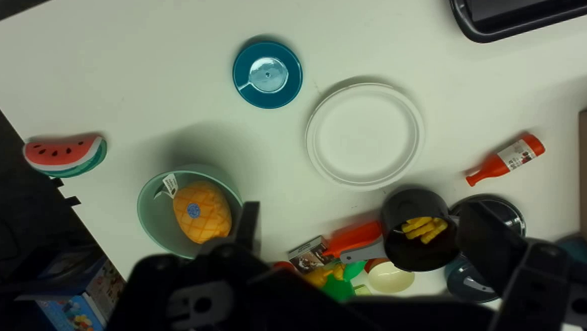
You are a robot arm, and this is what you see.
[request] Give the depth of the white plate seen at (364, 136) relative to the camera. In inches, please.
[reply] 22.1 inches.
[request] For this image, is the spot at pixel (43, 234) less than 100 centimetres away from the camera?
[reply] No.
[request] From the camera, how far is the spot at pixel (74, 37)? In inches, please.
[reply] 20.2 inches.
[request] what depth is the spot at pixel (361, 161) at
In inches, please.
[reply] 23.0 inches.
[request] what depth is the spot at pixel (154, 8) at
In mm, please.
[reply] 489 millimetres.
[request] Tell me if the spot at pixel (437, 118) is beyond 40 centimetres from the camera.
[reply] Yes.
